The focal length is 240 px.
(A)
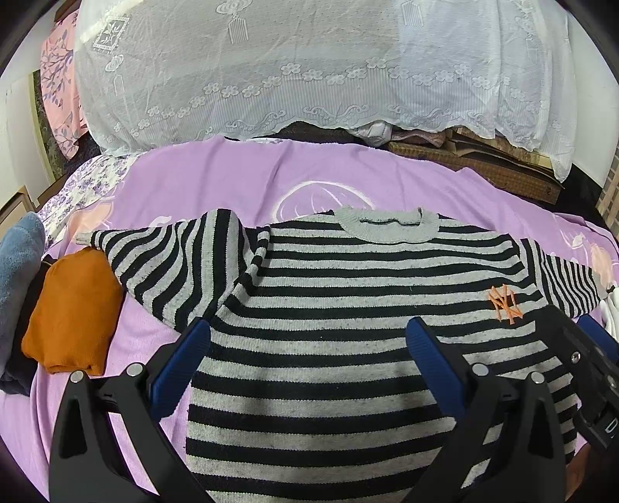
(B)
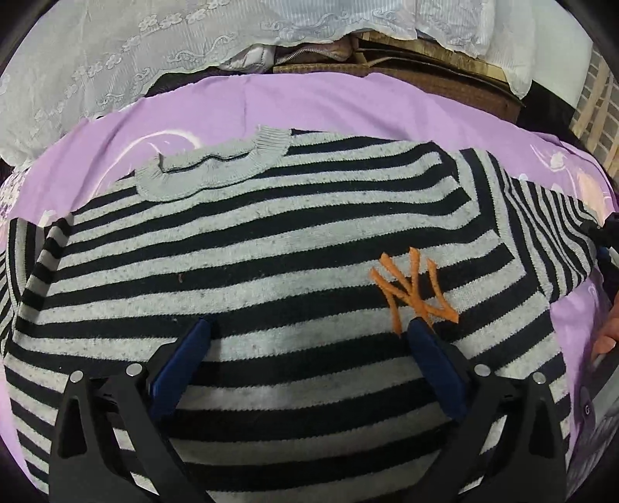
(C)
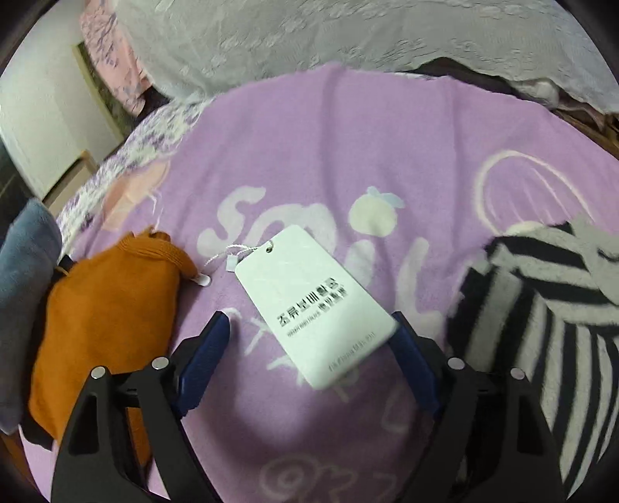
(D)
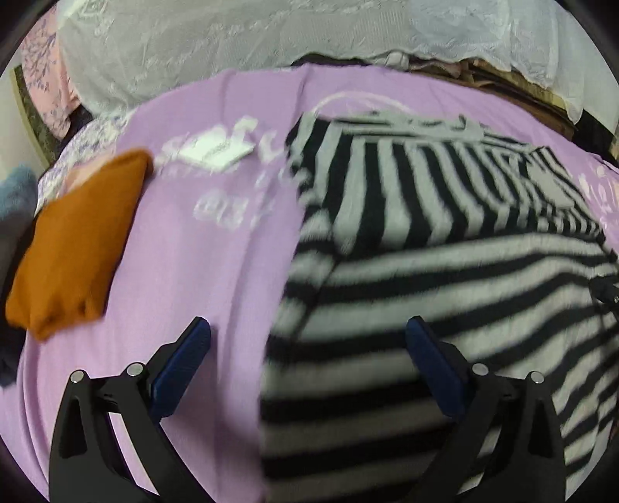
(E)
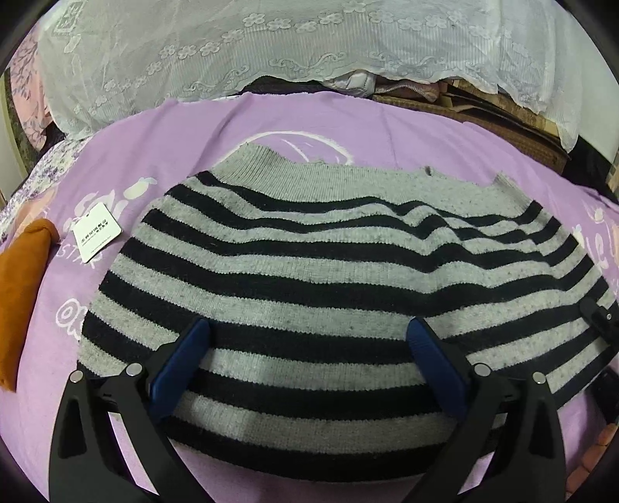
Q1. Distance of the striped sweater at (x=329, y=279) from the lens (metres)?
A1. 0.128 m

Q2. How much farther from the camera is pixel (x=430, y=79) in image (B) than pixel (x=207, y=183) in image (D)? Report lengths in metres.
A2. 0.205 m

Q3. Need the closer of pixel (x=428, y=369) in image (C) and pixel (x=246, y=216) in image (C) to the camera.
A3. pixel (x=428, y=369) in image (C)

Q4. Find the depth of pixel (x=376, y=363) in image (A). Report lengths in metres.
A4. 0.178 m

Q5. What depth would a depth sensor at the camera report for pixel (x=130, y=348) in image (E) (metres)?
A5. 0.093 m

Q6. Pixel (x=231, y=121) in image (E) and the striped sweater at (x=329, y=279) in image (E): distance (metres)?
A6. 0.308 m

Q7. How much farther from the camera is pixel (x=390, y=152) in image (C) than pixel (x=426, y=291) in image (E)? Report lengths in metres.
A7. 0.058 m

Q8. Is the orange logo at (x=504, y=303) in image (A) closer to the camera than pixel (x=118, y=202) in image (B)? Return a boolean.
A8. false

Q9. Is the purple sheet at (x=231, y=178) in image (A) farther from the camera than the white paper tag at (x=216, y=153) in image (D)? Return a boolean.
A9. true

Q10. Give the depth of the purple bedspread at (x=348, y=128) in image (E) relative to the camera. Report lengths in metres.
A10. 0.285 m

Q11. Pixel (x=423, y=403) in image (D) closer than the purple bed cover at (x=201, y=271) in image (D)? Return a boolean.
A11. true

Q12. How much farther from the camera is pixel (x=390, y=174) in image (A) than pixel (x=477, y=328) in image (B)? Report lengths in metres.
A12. 0.302 m

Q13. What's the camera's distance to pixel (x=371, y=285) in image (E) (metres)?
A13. 0.122 m

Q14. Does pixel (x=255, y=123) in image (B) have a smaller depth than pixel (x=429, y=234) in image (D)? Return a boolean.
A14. false

